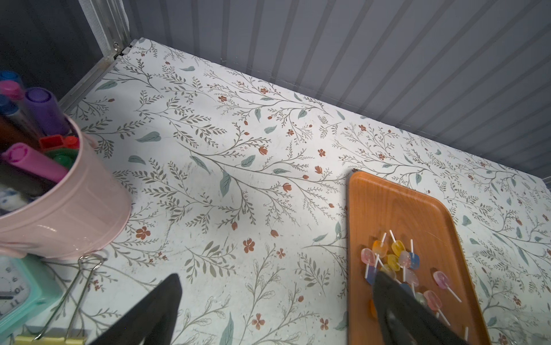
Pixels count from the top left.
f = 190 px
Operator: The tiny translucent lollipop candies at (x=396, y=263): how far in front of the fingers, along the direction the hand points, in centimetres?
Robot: About 13.9 cm.
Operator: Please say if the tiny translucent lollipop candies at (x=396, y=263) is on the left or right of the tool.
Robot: Right.
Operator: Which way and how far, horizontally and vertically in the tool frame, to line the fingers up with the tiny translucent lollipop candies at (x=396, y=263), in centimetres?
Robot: 18.3 cm to the right, then 15.8 cm down.
